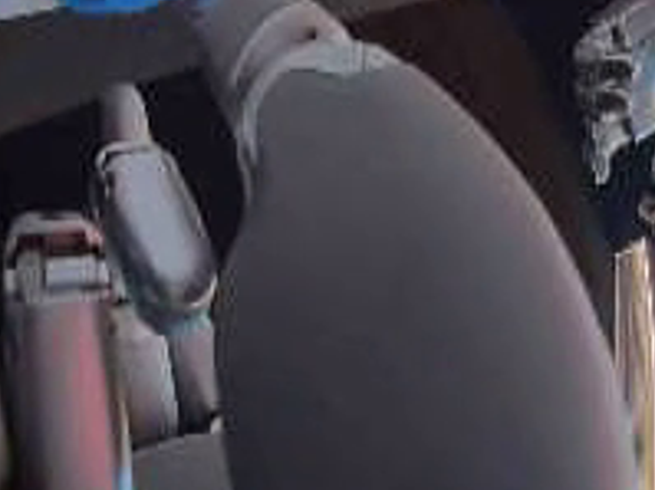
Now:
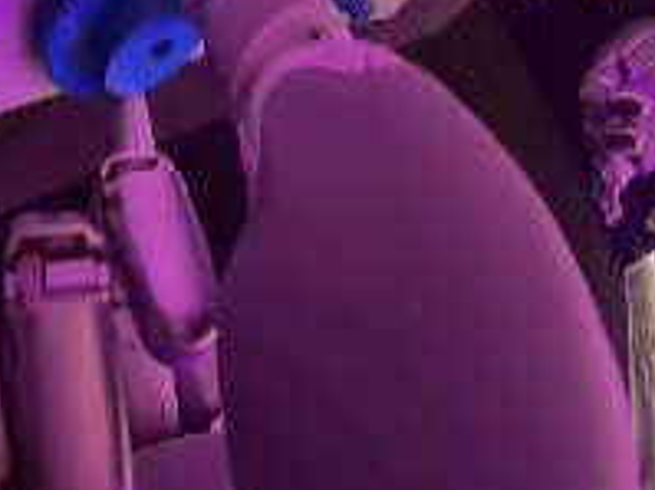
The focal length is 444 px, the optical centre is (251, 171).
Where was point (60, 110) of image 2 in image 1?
[61, 23]
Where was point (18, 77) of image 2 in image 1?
out of view
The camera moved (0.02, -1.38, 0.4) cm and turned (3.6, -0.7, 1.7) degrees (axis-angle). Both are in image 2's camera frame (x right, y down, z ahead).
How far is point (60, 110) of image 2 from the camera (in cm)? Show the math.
Match in image 1: (61, 23)
Lens distortion: too large to triangulate
Depth by eye ≈ 17.4 cm
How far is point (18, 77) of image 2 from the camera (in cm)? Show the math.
Match in image 1: out of view, so can't triangulate
Depth by eye ≈ 12.6 cm
